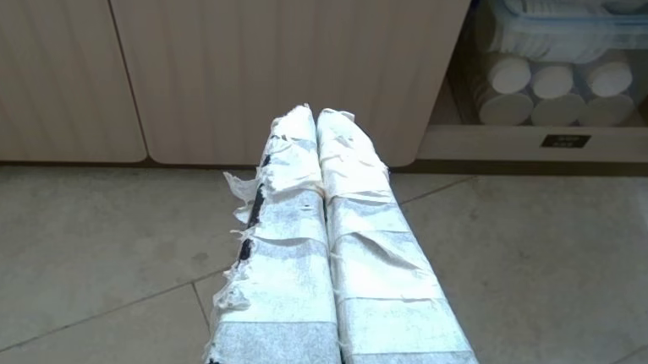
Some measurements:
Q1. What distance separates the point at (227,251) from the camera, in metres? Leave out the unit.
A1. 0.834

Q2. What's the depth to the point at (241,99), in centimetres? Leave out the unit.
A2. 75.6

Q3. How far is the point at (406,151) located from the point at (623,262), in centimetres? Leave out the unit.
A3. 37.1

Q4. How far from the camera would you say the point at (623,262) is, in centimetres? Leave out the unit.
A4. 89.4

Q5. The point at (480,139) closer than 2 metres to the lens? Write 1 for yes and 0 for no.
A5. 1

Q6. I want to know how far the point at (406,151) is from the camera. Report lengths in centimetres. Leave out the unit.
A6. 87.1

